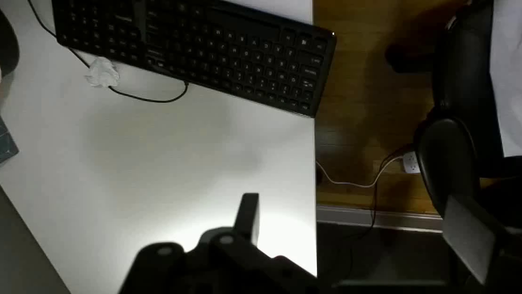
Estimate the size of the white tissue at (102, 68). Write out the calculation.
Actual size ≈ 4.8 cm
Opposite edges: (102, 57), (102, 86)
Size in the image = 86 − 57 = 29 px
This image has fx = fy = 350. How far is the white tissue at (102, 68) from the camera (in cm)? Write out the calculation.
Depth = focal length × actual size ÷ size in the image = 350 × 4.8 ÷ 29 = 57.9 cm
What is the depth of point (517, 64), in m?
0.724
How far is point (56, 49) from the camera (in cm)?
61.6
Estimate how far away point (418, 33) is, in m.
1.162
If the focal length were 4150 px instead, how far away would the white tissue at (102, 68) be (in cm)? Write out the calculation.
Depth = focal length × actual size ÷ size in the image = 4150 × 4.8 ÷ 29 = 686.9 cm
